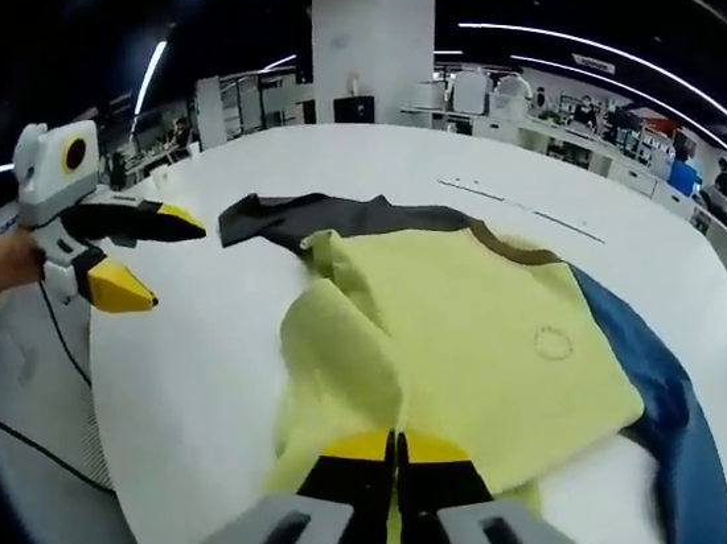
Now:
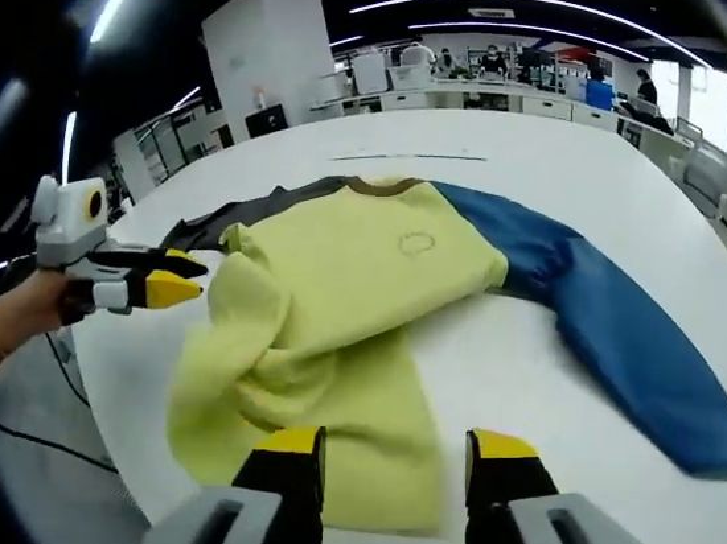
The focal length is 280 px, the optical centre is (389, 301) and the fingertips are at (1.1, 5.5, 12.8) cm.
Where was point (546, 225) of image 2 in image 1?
[663, 354]
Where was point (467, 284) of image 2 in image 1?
[608, 426]
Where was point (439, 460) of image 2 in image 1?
out of view
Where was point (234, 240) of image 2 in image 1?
[323, 252]
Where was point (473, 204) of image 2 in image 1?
[606, 307]
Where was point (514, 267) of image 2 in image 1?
[646, 412]
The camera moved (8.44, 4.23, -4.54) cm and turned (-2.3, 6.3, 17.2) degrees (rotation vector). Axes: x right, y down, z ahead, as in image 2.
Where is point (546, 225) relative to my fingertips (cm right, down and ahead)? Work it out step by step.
Same point in image 1: (663, 354)
Lens distortion: too large to triangulate
Depth ≈ 23.1 cm
Right of the camera ≈ 15.0 cm
Down from the camera ≈ -7.3 cm
Offset = (right, down, depth) − fingertips = (15.0, -7.3, 23.1) − (1.1, 5.5, 12.8) = (13.9, -12.8, 10.3) cm
Is that point where the fingertips would close? no
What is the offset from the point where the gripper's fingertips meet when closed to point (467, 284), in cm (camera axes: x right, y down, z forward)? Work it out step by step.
Same point in image 1: (608, 426)
Lens distortion: too large to triangulate
Depth ≈ 17.7 cm
Right of the camera = (x − centre x) × depth / focal length = (467 − 389) × 17.7 / 280 = 4.9 cm
Down from the camera = (y − centre y) × depth / focal length = (284 − 301) × 17.7 / 280 = -1.1 cm
Offset = (right, down, depth) − fingertips = (4.9, -1.1, 17.7) − (1.1, 5.5, 12.8) = (3.8, -6.6, 4.9) cm
Is that point where the fingertips would close? no
